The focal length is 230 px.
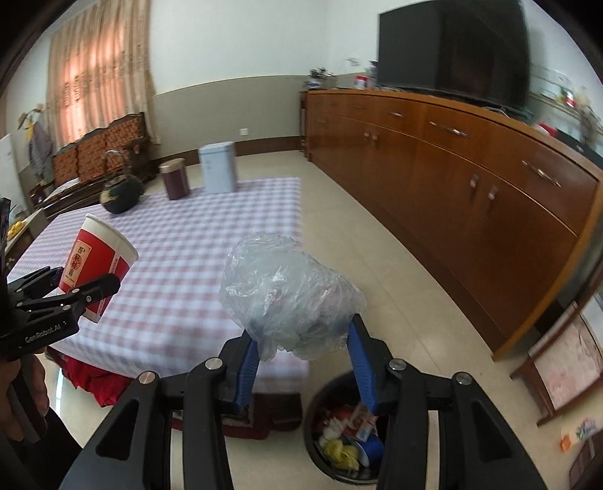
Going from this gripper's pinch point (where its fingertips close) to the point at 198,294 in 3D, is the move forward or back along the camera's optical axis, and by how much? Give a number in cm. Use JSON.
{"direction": "forward", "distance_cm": 15.9}

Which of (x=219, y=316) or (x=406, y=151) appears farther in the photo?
(x=406, y=151)

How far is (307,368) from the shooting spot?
21.8 centimetres

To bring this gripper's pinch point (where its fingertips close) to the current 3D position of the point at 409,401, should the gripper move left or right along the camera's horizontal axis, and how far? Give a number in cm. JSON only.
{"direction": "right", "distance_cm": 3.1}

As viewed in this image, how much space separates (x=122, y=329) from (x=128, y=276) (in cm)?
11.8

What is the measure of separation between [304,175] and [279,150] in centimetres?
97.1

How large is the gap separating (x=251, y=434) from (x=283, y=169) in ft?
6.914

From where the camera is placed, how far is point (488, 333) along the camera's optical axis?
642mm

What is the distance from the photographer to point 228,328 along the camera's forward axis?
24.8cm

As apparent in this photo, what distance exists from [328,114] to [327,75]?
91.1 centimetres

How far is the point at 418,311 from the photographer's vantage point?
2.664 ft

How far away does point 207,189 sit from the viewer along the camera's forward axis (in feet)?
1.793

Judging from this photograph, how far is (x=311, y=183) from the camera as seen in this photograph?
1769 mm

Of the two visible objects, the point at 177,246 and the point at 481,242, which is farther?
the point at 481,242

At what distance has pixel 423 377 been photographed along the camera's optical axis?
0.213ft

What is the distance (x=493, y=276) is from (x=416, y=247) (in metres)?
0.459

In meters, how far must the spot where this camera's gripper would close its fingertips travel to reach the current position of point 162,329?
0.215

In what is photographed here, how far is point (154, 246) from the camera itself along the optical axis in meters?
0.379

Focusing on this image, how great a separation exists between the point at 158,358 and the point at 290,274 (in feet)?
0.722

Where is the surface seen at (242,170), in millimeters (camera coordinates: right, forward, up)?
(-604, 2100, 878)

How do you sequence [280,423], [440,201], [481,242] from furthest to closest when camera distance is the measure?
[440,201], [481,242], [280,423]

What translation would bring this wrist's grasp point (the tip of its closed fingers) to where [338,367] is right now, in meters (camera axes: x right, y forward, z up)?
(0.106, 0.517, -0.293)

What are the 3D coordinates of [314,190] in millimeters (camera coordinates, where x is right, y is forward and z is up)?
(75, 1672, 517)

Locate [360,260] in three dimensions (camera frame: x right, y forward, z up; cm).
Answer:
(25.9, 104.7, -0.5)

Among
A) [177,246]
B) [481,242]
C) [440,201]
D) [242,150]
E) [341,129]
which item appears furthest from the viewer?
[242,150]

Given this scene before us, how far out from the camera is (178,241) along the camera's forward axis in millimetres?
391

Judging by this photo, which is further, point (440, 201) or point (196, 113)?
point (196, 113)
